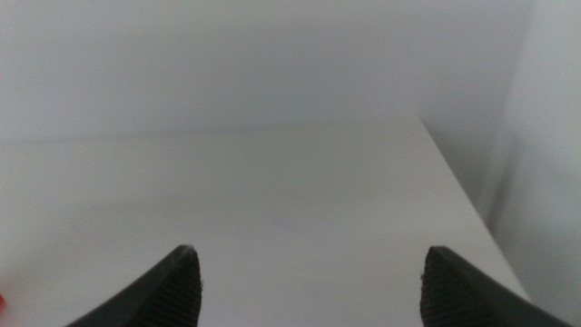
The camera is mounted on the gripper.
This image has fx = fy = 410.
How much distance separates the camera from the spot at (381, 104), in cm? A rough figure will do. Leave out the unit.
65

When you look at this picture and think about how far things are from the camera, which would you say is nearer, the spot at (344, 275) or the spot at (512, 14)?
spot at (344, 275)

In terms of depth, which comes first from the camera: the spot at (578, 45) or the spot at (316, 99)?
spot at (578, 45)

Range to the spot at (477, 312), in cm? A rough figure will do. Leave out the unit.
9

